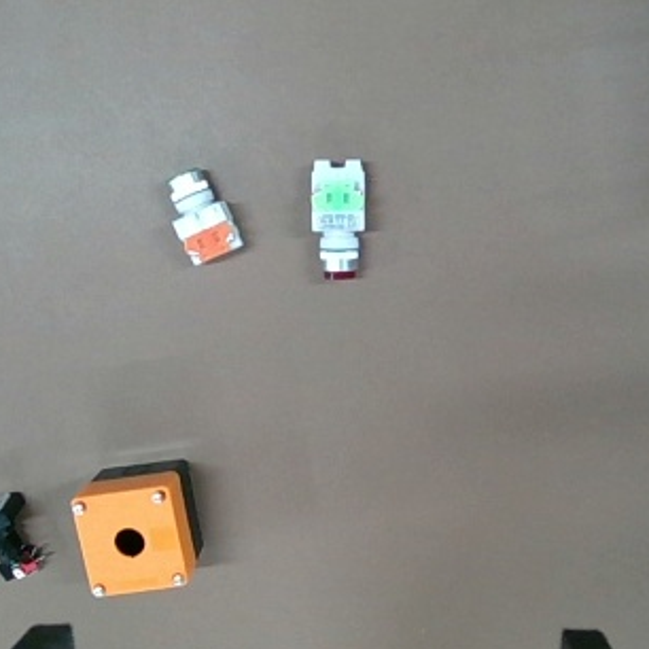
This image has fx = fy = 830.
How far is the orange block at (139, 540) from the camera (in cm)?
60.4
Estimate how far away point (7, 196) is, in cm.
59.3
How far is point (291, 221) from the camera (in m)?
0.599
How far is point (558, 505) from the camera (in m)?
0.645
